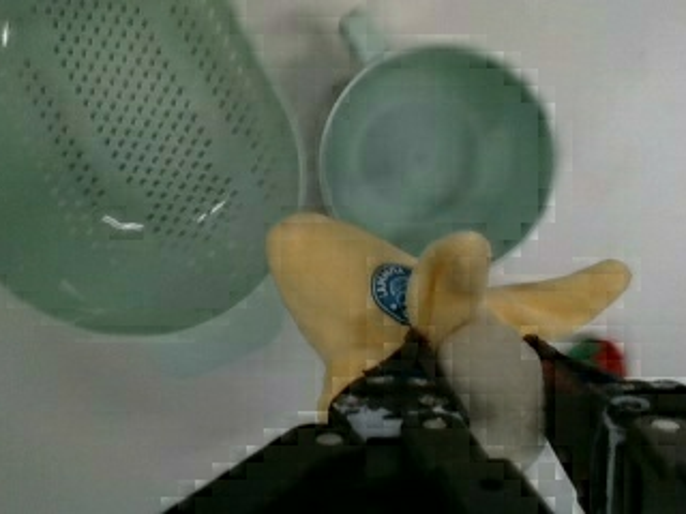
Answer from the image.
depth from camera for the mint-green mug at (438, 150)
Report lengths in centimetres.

About 39.8 cm.

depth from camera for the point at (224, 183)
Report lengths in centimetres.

About 39.8 cm.

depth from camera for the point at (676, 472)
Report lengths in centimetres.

About 9.9 cm.

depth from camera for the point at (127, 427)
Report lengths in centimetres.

About 39.8 cm.

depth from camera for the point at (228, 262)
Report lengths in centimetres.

About 39.6 cm.

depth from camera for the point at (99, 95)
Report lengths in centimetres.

About 39.0 cm.

